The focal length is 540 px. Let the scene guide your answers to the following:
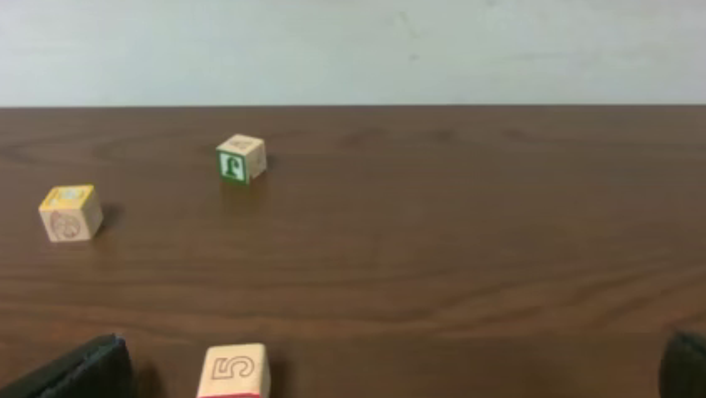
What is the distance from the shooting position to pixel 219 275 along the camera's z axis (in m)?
0.380

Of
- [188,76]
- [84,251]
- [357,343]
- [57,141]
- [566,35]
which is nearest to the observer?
[357,343]

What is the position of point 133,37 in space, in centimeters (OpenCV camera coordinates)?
(-24.3, -18.0, 61.0)

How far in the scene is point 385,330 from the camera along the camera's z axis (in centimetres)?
33.3

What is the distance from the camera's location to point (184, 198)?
0.461 meters

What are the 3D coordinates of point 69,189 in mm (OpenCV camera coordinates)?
(-210, -7, 416)

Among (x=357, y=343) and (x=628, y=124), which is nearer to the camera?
(x=357, y=343)

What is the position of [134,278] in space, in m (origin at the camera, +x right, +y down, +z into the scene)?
(-0.147, 0.053, 0.379)

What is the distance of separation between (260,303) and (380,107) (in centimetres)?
32.5

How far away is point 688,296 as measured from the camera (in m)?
0.349

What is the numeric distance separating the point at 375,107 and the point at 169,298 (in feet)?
1.110

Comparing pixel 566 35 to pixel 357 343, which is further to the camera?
pixel 566 35

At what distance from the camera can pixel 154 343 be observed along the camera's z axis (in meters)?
0.329

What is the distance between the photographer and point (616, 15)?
0.575 m

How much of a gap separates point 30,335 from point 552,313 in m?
0.319

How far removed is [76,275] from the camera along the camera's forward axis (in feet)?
1.252

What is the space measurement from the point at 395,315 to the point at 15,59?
1.798 feet

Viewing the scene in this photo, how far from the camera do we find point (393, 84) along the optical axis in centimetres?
62.6

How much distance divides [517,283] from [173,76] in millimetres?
460

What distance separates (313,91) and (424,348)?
39.0 cm

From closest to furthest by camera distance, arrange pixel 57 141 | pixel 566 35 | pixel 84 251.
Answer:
pixel 84 251 → pixel 57 141 → pixel 566 35

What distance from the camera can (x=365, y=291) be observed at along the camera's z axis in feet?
1.188

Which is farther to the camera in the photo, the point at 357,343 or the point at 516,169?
the point at 516,169
